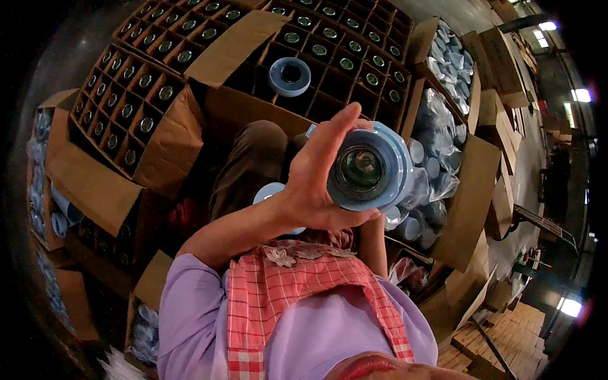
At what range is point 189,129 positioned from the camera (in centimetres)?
53.4

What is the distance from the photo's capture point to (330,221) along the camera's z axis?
18.9 cm

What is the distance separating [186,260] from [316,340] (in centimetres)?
20.0

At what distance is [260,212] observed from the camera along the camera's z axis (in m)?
0.24

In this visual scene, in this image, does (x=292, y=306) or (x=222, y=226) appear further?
(x=222, y=226)

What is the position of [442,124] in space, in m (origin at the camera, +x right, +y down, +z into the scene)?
(0.594, -0.280, 0.635)

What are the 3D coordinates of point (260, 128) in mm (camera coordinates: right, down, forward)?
(-74, -116, 343)

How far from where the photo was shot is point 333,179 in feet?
0.66

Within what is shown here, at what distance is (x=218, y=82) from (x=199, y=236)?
41.4 centimetres

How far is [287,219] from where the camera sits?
0.22 meters

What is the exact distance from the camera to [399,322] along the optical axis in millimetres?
193

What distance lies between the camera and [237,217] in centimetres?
24.5

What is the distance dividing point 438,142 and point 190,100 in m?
0.91

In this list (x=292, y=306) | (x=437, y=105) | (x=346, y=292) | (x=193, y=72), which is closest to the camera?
(x=292, y=306)

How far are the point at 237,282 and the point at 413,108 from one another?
78.5cm

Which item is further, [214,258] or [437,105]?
[437,105]

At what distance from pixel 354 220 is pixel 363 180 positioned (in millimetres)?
42

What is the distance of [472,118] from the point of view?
0.69 m

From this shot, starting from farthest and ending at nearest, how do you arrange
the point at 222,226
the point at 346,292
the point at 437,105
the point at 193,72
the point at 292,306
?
the point at 437,105, the point at 193,72, the point at 222,226, the point at 346,292, the point at 292,306

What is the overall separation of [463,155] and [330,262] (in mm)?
910

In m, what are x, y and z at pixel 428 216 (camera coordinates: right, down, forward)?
(0.542, 0.104, 0.702)

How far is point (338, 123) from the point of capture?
140 millimetres
